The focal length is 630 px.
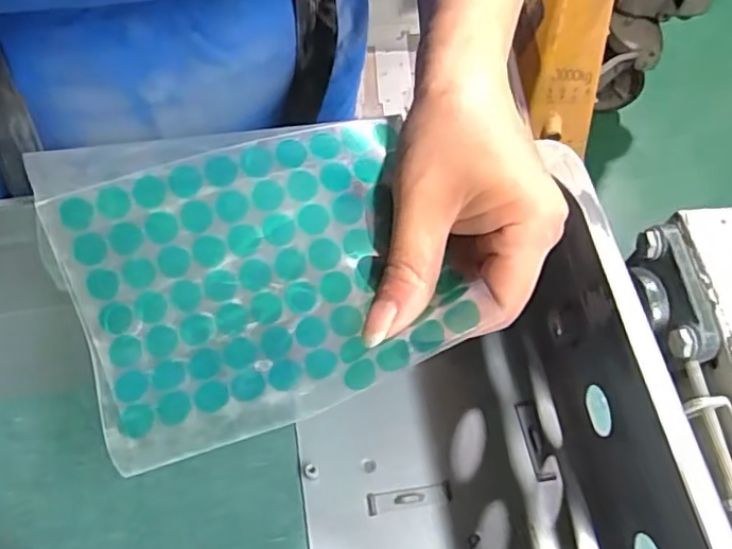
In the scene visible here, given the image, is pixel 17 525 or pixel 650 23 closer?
pixel 17 525

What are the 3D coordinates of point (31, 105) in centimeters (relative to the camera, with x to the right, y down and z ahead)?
(-17.9, -9.1, 34.1)

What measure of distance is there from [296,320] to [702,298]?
275 millimetres

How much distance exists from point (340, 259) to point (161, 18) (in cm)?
19.5

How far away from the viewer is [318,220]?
0.753 feet

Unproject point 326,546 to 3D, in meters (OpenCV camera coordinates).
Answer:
(-0.020, 0.137, 0.320)

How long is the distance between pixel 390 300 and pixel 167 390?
3.29 inches

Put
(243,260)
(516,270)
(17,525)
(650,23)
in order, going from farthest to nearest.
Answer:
(650,23) → (17,525) → (243,260) → (516,270)

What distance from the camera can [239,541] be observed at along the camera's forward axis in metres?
0.32

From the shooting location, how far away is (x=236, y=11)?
35.6cm

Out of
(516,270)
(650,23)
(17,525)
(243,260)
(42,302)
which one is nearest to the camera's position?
(516,270)

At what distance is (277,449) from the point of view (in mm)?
341

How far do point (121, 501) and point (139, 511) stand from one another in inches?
0.43

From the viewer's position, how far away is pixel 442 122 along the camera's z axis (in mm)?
213

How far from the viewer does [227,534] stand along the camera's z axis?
32.2 centimetres

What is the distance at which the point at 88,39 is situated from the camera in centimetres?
33.1

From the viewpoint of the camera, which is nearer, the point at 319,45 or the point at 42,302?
the point at 42,302

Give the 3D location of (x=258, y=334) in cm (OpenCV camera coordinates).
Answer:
(-3.9, 2.2, 22.9)

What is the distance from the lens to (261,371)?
0.22 meters

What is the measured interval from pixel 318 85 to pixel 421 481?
0.851 feet

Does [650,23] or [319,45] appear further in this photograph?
[650,23]

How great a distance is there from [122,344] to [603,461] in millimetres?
238

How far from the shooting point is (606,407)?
0.31 metres
